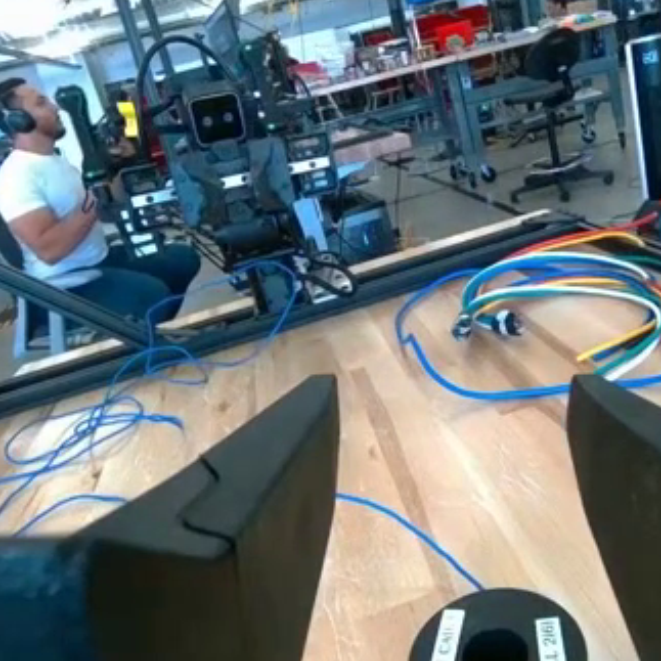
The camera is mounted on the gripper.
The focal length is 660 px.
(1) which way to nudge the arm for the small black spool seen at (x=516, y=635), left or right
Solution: Right
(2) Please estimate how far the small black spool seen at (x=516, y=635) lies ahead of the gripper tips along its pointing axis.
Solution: About 9.7 cm
